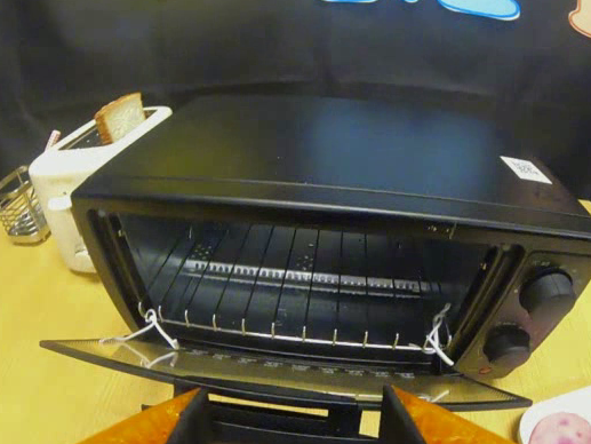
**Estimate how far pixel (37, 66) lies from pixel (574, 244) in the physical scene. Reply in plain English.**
The vector from pixel (574, 244) to pixel (37, 66) has a length of 0.833 metres.

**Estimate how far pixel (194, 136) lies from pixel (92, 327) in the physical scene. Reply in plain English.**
The vector from pixel (92, 327) to pixel (194, 136) has a length of 0.241 metres.

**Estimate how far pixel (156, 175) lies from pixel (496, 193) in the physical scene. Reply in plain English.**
The vector from pixel (496, 193) to pixel (156, 175) has a length of 0.190 metres.

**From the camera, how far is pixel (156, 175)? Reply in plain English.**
In camera coordinates, pixel (156, 175) has a depth of 0.195 metres.

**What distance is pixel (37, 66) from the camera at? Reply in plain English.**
Judging by eye, pixel (37, 66) is 0.517 metres from the camera.

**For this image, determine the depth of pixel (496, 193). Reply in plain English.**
The scene depth at pixel (496, 193) is 0.183 metres.

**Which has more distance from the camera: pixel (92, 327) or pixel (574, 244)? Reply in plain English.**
In this photo, of pixel (574, 244) and pixel (92, 327), the more distant one is pixel (92, 327).

